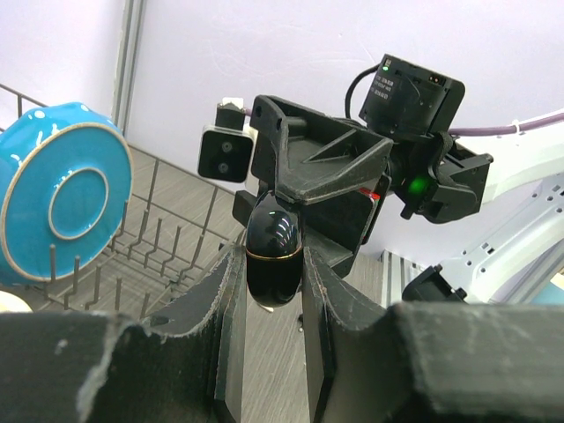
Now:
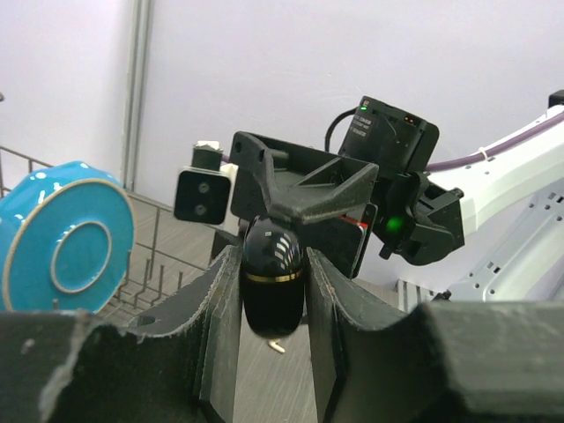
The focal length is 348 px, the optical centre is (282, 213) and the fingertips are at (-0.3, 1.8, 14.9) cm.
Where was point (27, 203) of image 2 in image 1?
[25, 143]
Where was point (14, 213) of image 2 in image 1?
[11, 153]
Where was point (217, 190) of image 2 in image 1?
[239, 150]
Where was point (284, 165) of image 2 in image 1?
[302, 132]
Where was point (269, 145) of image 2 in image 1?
[287, 113]
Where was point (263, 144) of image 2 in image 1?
[282, 111]
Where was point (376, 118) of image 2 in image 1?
[399, 79]
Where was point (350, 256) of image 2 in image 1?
[359, 226]
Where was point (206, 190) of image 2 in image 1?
[229, 150]
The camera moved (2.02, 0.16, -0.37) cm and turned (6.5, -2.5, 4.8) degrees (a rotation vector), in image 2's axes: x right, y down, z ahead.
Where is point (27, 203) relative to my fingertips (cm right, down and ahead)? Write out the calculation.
Same point in image 1: (25, 143)
Lens distortion: small
Without the rotation = (25, 143) rotated by (-6.5, 2.5, -4.8) degrees = (48, 205)
Shift in x = 48 - 27 = 21 px
Pixels from centre = 48 - 282 = -234 px
Depth = (focal length * move right - pixels from centre * move ahead) / shift = (348 * 2.02 - (-234) * (-0.37)) / 21 = (702.96 - 86.58) / 21 = 616.38 / 21 = 29.4 cm
Right of the camera: about -21.9 cm
Down from the camera: about -0.9 cm
From the fingertips = (right, down, depth) - fingertips = (-21.9, -0.9, 29.4) - (-0.3, 1.8, 14.9) = (-21.6, -2.7, 14.5) cm
Between the fingers? no
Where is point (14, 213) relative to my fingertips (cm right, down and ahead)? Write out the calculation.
Same point in image 1: (11, 153)
Lens distortion: small
Without the rotation = (11, 153) rotated by (-6.5, 2.5, -4.8) degrees = (35, 215)
Shift in x = 35 - 14 = 21 px
Pixels from centre = 35 - 282 = -247 px
Depth = (focal length * move right - pixels from centre * move ahead) / shift = (348 * 2.02 - (-247) * (-0.37)) / 21 = (702.96 - 91.39) / 21 = 611.57 / 21 = 29.1 cm
Right of the camera: about -22.8 cm
Down from the camera: about 0.0 cm
From the fingertips = (right, down, depth) - fingertips = (-22.8, 0.0, 29.1) - (-0.3, 1.8, 14.9) = (-22.5, -1.8, 14.2) cm
Between the fingers? no
